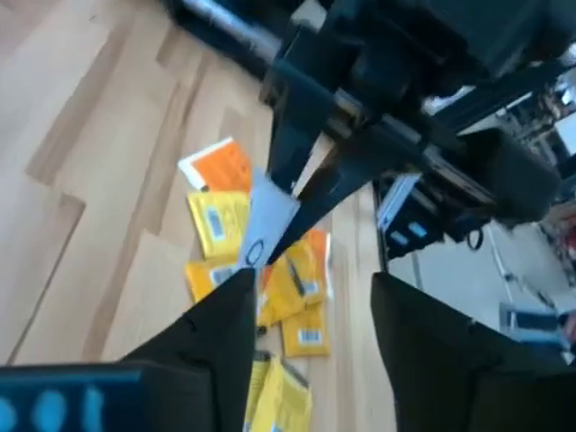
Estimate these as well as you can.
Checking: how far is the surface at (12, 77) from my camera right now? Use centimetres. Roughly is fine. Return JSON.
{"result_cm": 27}
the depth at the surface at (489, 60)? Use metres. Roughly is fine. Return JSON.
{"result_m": 0.12}
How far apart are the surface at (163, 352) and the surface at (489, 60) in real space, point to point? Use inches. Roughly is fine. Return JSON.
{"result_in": 5}
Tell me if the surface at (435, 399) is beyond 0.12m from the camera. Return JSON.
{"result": false}
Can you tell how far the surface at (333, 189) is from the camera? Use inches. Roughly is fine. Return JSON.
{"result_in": 6}
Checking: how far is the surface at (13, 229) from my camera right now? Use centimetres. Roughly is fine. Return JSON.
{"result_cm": 23}
